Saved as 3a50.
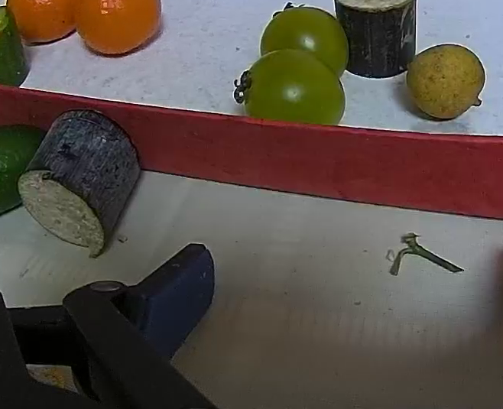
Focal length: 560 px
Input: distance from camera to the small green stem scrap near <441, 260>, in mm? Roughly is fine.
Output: 165
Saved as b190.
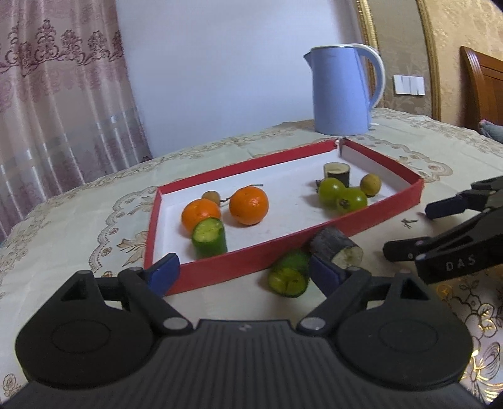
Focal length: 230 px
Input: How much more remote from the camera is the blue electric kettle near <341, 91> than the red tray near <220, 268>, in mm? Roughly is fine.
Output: 302
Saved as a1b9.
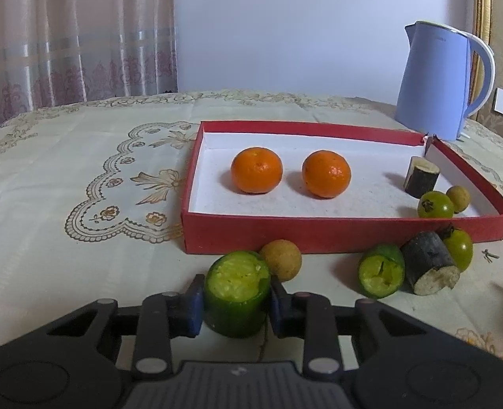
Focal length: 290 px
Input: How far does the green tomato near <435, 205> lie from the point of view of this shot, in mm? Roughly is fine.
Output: 219
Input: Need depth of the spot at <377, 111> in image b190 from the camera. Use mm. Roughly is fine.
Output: 744
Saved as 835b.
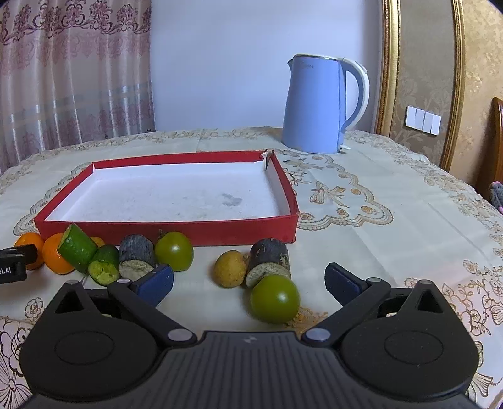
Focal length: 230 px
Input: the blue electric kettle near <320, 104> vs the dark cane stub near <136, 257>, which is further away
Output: blue electric kettle
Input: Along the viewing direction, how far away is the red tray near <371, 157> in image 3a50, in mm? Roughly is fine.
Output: 166
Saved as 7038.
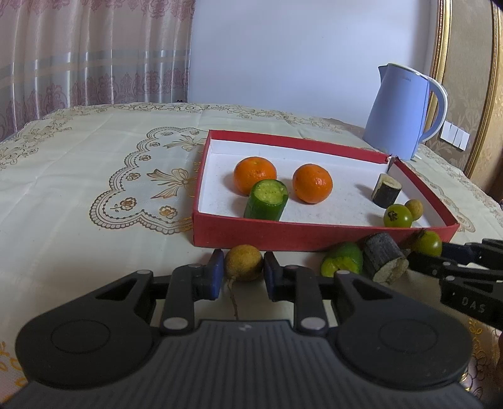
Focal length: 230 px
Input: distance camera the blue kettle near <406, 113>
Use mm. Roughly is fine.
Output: 443
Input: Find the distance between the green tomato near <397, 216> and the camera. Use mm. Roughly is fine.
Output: 212
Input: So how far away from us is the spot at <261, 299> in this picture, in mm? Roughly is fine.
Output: 148
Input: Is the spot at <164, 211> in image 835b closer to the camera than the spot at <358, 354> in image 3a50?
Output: no
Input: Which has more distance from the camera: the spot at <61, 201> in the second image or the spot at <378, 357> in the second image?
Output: spot at <61, 201> in the second image
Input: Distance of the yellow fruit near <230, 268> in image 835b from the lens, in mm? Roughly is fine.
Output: 183
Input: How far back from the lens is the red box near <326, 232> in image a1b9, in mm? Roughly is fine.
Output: 188
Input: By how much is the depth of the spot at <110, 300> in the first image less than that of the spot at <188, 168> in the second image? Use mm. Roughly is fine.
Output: 396
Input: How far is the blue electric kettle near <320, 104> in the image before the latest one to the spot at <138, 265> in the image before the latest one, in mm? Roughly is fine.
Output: 479
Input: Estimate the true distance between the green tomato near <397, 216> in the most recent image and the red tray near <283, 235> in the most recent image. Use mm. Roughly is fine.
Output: 139
